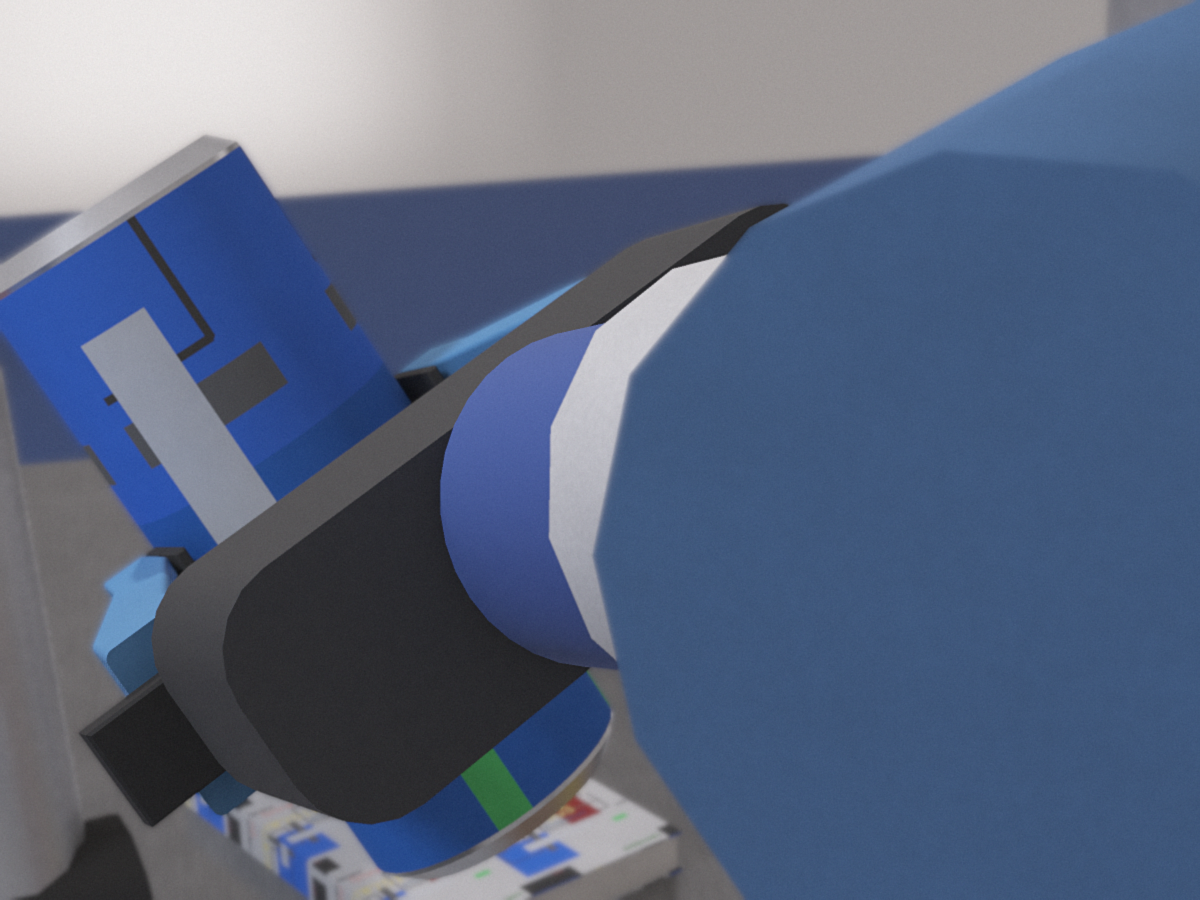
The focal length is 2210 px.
**What's the depth of the point at (262, 559) in this frame?**
About 28.0 cm

**what's the real distance the point at (1016, 329) to the point at (1001, 597)**
About 2.0 cm

**Tell me the distance from the camera to the point at (1016, 329).**
About 15.0 cm

**Which is at less depth: the point at (867, 500) or the point at (347, 243)?**
The point at (867, 500)

